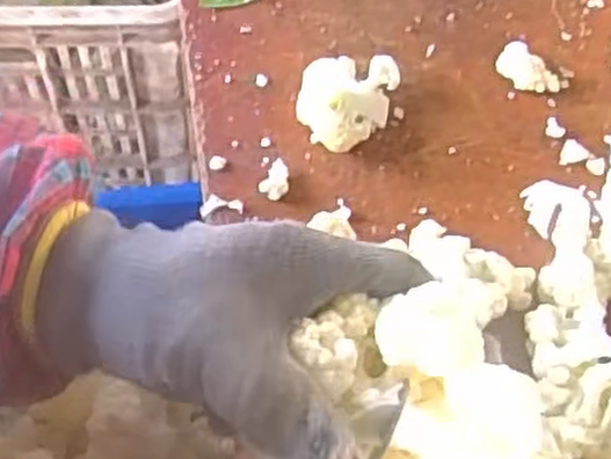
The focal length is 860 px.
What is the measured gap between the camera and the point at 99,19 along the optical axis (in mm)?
601

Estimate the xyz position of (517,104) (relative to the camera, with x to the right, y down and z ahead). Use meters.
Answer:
(0.115, -0.068, 0.481)

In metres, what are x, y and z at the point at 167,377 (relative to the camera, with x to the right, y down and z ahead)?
(-0.041, 0.044, 0.254)

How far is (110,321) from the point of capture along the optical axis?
262mm

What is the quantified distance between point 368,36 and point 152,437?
256 mm

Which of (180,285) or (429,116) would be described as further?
(429,116)

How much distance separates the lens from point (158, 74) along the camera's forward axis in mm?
670

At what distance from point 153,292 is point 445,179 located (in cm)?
23.2

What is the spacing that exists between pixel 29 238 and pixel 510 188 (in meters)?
0.267

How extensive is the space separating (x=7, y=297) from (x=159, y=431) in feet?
0.666

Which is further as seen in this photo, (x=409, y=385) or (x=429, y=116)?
(x=429, y=116)

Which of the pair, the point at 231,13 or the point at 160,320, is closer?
the point at 160,320

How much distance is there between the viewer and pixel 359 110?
1.481 ft

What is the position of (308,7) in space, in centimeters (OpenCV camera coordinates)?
(0.2, -13.3, 51.6)

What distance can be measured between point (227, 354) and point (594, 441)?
0.186m

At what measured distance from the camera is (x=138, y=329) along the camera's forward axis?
0.851ft

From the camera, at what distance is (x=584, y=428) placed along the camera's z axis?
366 mm

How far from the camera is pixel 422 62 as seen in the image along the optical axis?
1.624 ft

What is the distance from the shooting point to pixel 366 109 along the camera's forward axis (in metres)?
0.456

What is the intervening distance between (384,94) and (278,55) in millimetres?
69

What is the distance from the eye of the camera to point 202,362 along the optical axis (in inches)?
9.88
